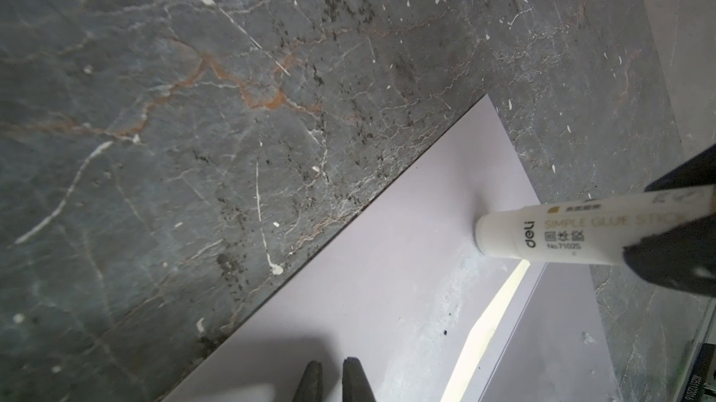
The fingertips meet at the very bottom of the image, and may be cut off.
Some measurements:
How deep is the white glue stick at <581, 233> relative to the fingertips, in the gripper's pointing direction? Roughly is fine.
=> 0.03 meters
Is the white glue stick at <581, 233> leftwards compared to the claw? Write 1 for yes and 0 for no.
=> 0
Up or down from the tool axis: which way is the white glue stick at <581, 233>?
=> up
